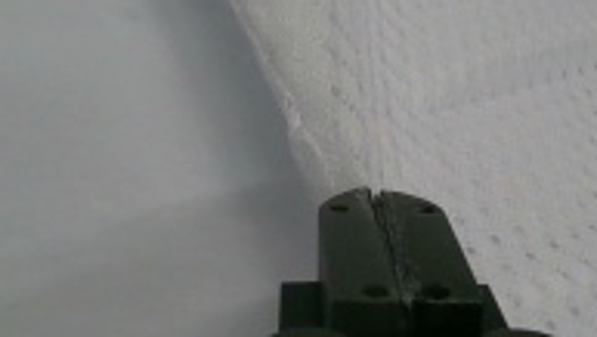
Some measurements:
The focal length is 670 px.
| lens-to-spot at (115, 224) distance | 11.8 cm |
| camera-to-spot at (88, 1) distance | 14.1 cm |
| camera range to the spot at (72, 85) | 13.0 cm |
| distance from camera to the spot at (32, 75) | 12.8 cm |
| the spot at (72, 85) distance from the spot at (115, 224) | 3.0 cm |
